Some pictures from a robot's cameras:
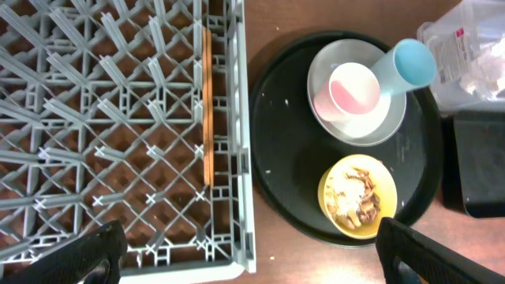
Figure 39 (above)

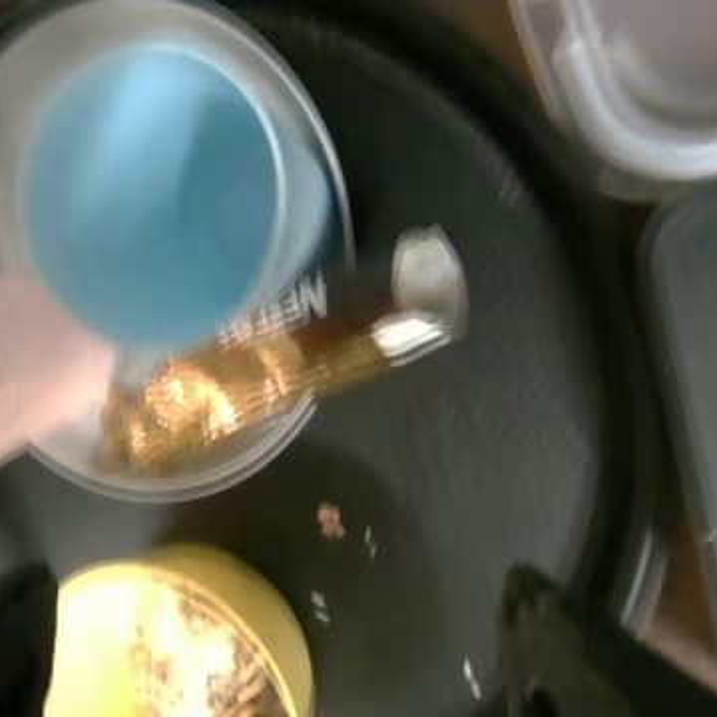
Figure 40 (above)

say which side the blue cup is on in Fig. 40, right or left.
Left

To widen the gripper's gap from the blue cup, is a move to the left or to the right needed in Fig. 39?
Left

